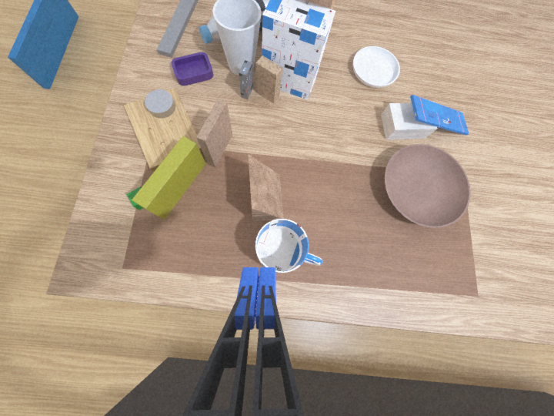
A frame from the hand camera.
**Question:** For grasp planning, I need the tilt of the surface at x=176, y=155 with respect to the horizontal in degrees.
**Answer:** 0

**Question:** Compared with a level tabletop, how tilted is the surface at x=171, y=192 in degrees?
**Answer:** 90

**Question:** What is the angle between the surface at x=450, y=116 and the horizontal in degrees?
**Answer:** 22

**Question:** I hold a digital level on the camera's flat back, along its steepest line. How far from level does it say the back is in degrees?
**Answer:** 15

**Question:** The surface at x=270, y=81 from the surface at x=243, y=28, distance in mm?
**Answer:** 89

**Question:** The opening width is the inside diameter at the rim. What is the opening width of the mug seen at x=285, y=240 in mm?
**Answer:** 75

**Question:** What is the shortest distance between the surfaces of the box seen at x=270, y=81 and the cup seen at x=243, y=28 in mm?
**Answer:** 28

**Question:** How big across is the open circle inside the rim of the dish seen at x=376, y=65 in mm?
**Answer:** 96

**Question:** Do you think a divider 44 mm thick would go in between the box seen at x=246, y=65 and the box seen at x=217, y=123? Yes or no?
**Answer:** yes

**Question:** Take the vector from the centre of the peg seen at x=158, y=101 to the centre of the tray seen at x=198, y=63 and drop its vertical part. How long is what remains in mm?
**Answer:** 105

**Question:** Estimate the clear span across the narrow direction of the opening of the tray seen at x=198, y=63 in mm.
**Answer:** 41

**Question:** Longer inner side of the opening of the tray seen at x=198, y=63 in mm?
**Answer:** 61

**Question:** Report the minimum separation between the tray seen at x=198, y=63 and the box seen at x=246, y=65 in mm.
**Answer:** 70

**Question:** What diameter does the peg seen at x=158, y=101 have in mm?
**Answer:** 50

